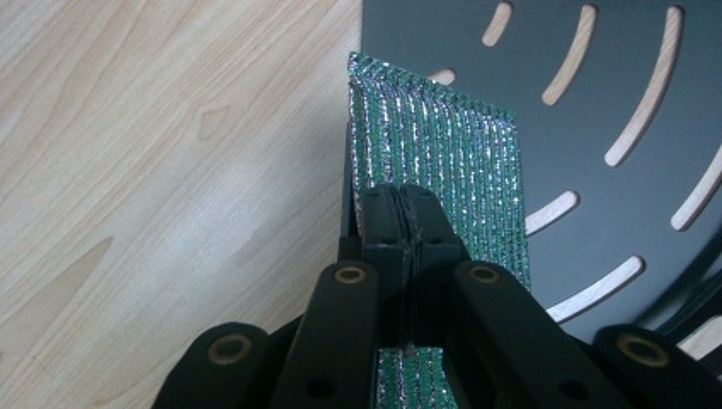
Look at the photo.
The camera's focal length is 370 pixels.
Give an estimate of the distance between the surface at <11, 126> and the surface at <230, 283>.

13.9cm

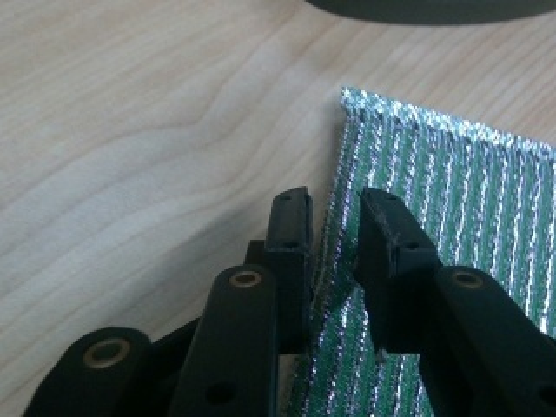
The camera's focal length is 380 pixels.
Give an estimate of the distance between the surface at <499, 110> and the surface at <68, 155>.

15.8cm

